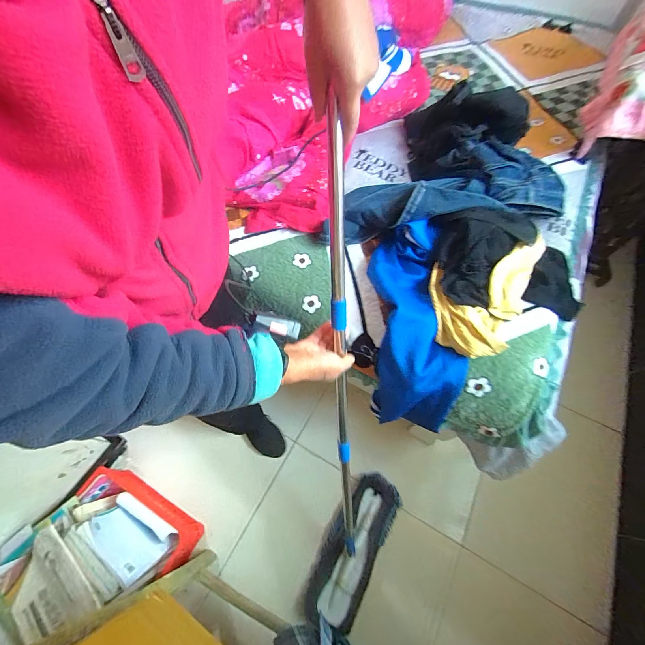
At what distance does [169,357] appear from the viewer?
0.925 ft

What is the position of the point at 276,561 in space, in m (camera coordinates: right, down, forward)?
(-0.139, 0.713, 0.885)

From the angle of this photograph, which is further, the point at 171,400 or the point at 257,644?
the point at 257,644

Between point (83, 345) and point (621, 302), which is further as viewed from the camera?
point (621, 302)

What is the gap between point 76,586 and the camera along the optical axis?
2.135 ft

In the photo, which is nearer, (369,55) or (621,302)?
(369,55)

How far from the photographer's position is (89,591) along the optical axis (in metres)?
0.641

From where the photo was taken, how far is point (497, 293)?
2.120ft

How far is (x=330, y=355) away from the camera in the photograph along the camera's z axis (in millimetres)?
461

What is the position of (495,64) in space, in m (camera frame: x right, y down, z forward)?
(0.727, -1.086, 1.247)

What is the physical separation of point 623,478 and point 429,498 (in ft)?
2.051

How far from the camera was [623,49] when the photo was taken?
0.987 m

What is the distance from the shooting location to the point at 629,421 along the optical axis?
1012 millimetres

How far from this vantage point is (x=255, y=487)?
3.267 ft

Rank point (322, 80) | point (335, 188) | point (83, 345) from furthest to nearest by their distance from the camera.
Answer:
1. point (335, 188)
2. point (322, 80)
3. point (83, 345)

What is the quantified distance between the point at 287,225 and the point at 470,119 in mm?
638

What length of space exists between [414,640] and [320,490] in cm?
43.9

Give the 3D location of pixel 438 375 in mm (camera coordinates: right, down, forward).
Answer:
(242, 111, 617)

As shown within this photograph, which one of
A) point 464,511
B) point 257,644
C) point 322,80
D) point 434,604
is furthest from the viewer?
point 464,511

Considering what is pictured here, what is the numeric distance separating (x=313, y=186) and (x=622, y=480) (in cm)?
133.0

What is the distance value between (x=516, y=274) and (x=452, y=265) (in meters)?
0.158

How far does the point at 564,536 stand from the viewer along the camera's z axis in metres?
1.019

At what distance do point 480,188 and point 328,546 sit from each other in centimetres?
107.6
